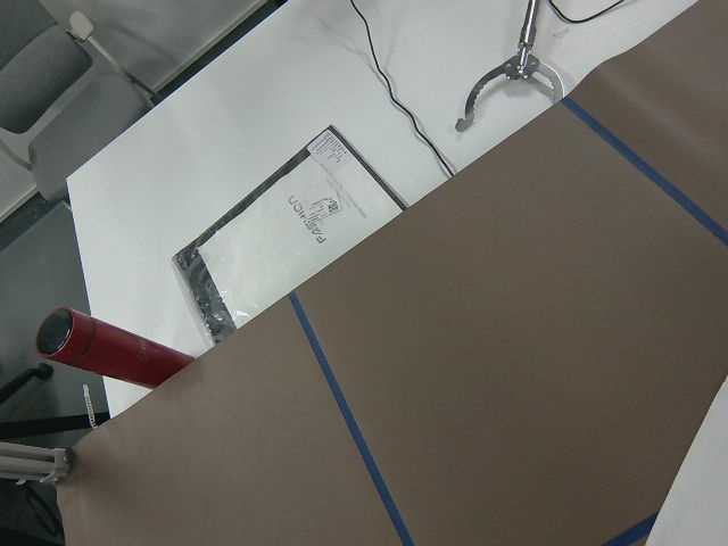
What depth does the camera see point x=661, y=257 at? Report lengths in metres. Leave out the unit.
0.506
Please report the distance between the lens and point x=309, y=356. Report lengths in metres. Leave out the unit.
0.620
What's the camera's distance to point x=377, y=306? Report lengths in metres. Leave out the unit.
0.610
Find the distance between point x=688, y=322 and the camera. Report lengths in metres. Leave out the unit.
0.475
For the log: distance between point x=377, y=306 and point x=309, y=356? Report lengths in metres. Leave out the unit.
0.099
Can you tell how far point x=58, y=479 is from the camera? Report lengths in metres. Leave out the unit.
0.692
